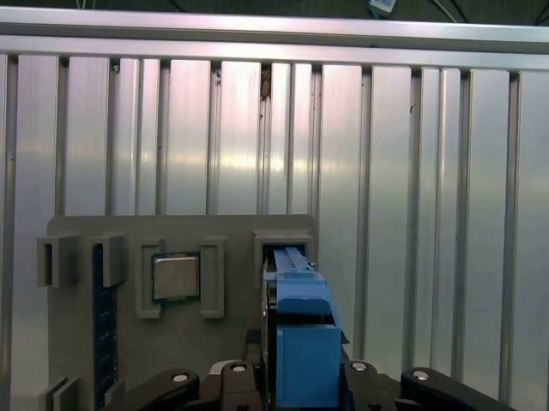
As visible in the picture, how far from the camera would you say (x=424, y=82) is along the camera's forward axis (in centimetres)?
27.1

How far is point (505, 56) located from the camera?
270 mm

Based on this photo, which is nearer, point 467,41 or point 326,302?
point 326,302

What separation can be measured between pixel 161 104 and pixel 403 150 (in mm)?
196

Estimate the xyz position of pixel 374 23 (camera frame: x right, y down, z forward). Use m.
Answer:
(0.081, -0.148, 0.268)

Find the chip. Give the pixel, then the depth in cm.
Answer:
[176, 276], 25.1 cm

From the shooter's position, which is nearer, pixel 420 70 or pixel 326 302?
pixel 326 302

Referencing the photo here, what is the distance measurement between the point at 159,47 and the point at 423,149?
225mm

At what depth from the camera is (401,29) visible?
26.9cm

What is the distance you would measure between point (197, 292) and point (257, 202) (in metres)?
0.082

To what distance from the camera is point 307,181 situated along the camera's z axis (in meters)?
0.270

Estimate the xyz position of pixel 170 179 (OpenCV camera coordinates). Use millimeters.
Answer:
(-81, -24, 268)

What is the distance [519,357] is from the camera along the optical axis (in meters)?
0.273

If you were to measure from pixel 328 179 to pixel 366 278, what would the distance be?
0.278 ft

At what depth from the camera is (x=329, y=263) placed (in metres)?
0.270

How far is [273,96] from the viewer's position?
269 millimetres

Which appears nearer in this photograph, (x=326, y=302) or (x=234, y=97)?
(x=326, y=302)

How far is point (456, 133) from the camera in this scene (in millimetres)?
271
